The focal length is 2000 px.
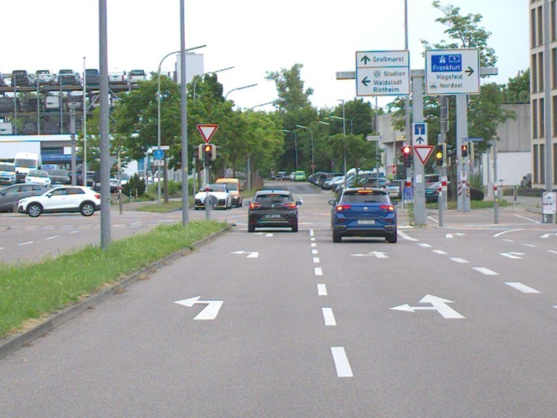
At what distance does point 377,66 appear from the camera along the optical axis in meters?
77.0

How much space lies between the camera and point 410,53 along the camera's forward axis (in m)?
77.0

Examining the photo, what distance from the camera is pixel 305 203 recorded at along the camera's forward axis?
68.1 metres

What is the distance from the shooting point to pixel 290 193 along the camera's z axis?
68259 millimetres

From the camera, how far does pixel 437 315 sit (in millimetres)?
24082

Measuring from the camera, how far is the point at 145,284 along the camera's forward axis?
30.4m
